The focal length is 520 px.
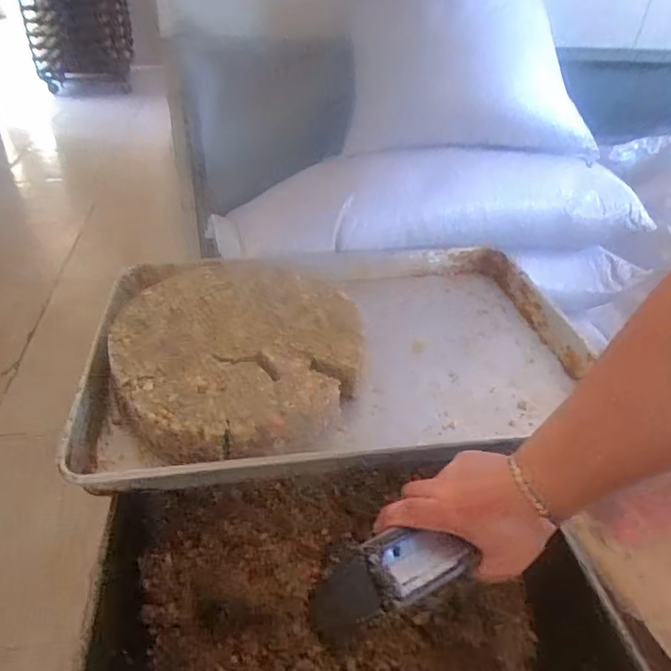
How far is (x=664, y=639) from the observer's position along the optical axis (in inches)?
23.17

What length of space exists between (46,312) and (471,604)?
1965 millimetres

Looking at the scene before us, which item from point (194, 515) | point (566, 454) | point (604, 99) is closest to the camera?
point (566, 454)

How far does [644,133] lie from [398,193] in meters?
0.786

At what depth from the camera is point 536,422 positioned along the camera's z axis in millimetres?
605

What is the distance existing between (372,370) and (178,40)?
2.603 feet

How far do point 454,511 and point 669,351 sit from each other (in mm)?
212

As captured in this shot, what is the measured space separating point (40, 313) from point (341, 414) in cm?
182.3

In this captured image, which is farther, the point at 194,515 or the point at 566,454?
the point at 194,515

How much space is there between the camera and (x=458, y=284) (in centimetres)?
84.8

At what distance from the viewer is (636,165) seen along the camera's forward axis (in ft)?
4.173

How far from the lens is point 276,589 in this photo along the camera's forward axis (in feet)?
1.882

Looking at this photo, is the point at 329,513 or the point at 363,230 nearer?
the point at 329,513

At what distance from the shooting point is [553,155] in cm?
93.6

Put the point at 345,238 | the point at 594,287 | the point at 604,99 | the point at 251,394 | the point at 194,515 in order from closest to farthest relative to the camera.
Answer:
the point at 251,394 < the point at 194,515 < the point at 345,238 < the point at 594,287 < the point at 604,99

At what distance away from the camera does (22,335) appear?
77.34 inches

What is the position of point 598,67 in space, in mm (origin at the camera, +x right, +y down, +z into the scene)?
(571, -581, 1134)

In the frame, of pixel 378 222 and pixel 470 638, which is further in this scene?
pixel 378 222

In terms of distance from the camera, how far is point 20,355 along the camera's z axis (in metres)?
1.953

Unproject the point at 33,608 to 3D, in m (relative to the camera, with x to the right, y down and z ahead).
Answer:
(-0.648, 0.586, 1.123)

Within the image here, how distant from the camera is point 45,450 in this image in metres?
1.468

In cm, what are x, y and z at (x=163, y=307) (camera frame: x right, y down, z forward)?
(-22.3, -3.6, 67.6)

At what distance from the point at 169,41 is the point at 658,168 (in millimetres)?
1152
